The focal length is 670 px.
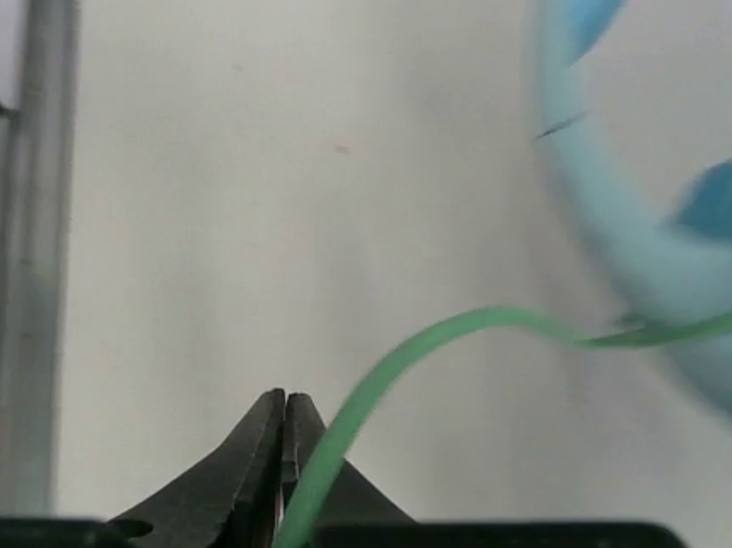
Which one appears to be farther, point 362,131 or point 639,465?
point 362,131

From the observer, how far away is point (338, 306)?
1.467 ft

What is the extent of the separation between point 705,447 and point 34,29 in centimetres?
57.7

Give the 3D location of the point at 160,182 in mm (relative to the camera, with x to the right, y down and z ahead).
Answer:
(-147, -65, 471)

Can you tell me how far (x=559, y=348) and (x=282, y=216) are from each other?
8.27 inches

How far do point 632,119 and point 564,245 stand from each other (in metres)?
0.136

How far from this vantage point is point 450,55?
0.558 m

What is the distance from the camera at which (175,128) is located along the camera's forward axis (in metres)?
0.494

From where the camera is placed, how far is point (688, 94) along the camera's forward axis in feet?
1.877

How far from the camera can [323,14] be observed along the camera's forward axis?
1.839ft

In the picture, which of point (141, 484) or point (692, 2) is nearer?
point (141, 484)

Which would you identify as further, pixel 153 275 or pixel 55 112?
pixel 55 112

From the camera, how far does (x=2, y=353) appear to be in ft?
1.347

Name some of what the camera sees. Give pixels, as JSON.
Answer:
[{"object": "pale-green cable", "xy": [449, 326]}]

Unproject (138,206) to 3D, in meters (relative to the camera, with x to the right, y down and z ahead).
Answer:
(-0.160, -0.048, 0.461)

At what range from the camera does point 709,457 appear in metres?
0.434

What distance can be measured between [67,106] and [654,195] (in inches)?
17.48

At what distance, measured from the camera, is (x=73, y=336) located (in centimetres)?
41.3
